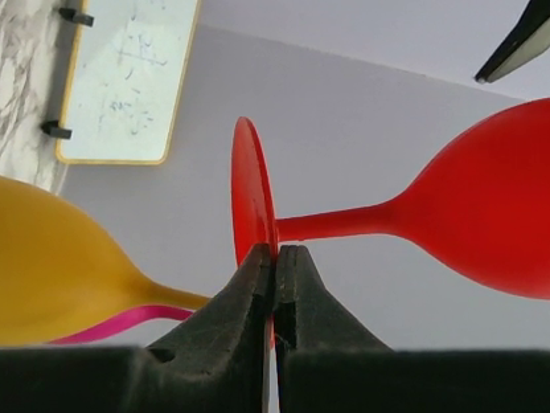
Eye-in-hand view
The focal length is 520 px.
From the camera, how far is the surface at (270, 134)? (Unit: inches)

35.3

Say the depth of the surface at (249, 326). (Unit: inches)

3.4

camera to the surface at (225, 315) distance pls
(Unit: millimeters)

91

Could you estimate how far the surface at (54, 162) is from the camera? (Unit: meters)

0.762

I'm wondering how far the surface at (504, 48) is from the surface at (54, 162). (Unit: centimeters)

68.1

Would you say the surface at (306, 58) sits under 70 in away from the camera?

Yes.

